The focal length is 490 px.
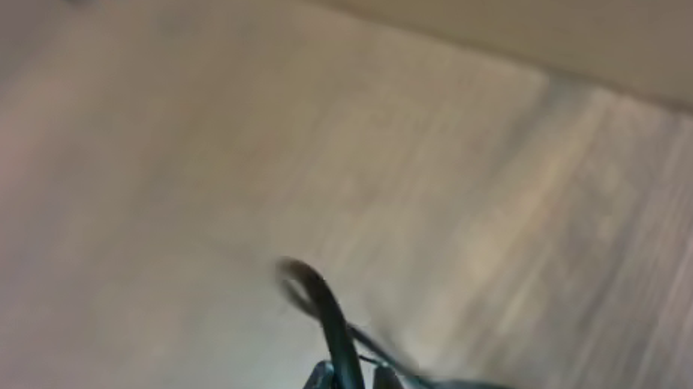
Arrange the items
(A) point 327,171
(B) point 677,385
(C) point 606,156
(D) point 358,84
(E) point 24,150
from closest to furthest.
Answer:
(B) point 677,385 < (C) point 606,156 < (A) point 327,171 < (D) point 358,84 < (E) point 24,150

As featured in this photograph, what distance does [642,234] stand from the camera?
0.242 meters

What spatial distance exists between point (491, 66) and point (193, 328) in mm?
240

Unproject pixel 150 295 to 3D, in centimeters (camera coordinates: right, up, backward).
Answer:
(-12.0, -6.2, -30.1)

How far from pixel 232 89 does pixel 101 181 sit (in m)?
0.114

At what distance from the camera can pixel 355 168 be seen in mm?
303

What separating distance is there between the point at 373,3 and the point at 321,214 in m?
0.141

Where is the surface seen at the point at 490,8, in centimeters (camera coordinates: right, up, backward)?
(8.0, 10.3, -26.8)

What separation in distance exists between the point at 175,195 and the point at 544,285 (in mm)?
236

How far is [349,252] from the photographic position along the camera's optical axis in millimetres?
280

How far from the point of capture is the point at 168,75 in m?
0.381

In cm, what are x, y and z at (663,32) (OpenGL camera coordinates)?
(15.0, 7.7, -22.4)

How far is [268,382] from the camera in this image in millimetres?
259

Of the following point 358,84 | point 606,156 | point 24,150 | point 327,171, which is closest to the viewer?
point 606,156

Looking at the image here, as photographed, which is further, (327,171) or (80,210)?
(80,210)

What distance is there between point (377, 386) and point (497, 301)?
183 millimetres

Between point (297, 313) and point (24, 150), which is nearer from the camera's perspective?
point (297, 313)

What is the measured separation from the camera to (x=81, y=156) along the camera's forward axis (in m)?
0.367

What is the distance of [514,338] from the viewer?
0.237 metres

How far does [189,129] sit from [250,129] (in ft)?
0.159

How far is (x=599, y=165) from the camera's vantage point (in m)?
0.264

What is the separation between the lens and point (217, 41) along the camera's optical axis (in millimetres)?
384

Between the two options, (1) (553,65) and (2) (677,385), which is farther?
(1) (553,65)
